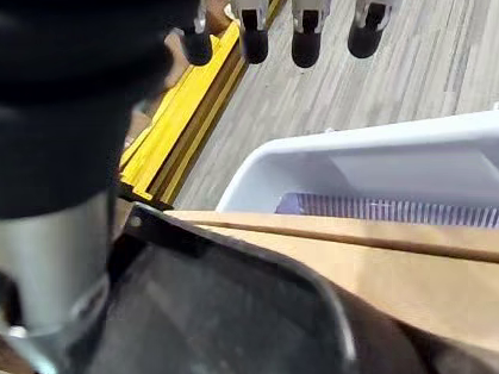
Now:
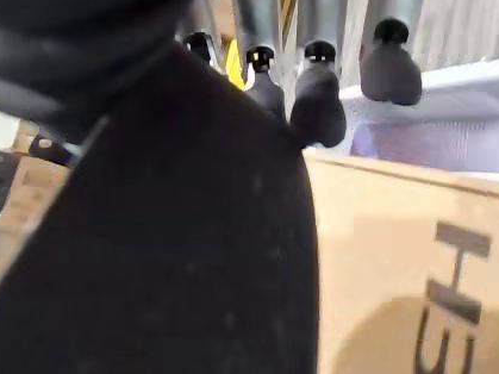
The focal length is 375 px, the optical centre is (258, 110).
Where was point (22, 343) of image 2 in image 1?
on the gripper
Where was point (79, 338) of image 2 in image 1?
on the gripper
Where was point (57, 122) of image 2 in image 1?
on the gripper
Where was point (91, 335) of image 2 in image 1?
on the gripper
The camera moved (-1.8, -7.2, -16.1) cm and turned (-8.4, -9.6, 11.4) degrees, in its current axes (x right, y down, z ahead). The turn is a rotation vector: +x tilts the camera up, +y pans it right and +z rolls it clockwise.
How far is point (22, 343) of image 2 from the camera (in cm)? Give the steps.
In image 1: it moves with the camera, so can't triangulate
Estimated depth ~ 4.7 cm
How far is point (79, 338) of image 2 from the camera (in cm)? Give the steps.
In image 1: it moves with the camera, so can't triangulate
Estimated depth ~ 5.1 cm
